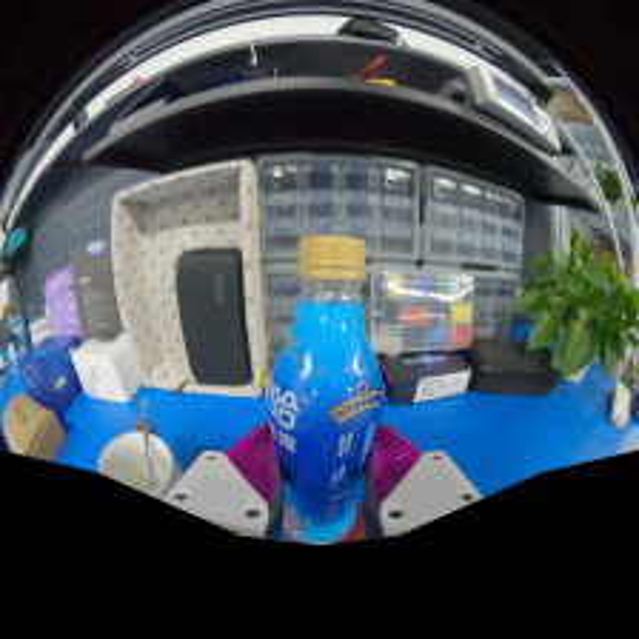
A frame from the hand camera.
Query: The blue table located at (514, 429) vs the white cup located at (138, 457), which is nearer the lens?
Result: the white cup
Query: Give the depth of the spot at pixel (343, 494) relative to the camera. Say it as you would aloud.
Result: one hundred five millimetres
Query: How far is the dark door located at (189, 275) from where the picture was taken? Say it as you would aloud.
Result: three hundred five millimetres
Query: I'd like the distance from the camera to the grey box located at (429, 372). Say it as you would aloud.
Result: three hundred fifty-one millimetres
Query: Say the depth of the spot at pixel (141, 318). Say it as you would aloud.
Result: three hundred seventy-two millimetres
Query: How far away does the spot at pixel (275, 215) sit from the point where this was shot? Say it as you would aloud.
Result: three hundred eighty-three millimetres
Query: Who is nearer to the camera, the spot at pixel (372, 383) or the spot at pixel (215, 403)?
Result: the spot at pixel (372, 383)
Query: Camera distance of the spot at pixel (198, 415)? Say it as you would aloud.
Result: three hundred twenty-five millimetres
